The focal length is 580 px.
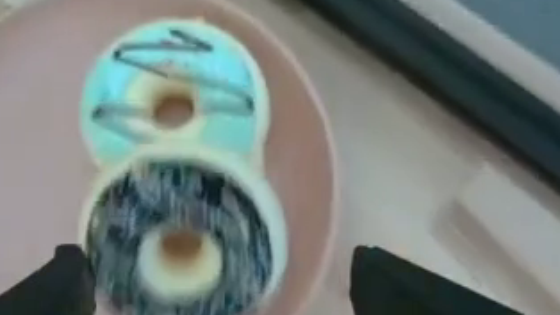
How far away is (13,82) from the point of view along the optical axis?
25.7 cm

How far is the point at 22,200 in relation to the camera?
0.817 feet

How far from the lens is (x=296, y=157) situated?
0.819 ft

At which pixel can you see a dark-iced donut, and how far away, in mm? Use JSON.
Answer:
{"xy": [181, 253], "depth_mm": 204}

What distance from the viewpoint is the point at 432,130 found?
0.27 m

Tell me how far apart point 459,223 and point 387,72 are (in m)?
0.07

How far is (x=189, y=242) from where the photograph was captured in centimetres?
20.3

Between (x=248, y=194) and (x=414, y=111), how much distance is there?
103 mm

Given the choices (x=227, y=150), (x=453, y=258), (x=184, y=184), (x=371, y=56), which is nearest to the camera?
(x=184, y=184)

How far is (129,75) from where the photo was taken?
0.775 ft

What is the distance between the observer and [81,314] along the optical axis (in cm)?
8.8

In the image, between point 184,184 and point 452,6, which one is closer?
point 184,184

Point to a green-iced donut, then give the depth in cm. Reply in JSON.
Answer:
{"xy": [172, 89], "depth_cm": 23.4}

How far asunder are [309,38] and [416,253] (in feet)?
0.35

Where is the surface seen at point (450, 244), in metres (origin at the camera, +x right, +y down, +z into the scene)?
(0.069, 0.037, 0.257)

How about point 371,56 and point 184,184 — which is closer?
point 184,184

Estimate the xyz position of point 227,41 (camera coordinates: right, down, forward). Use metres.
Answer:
(-0.023, -0.048, 0.241)

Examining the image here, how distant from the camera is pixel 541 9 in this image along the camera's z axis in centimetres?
28.0

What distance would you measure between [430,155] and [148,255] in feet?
0.43
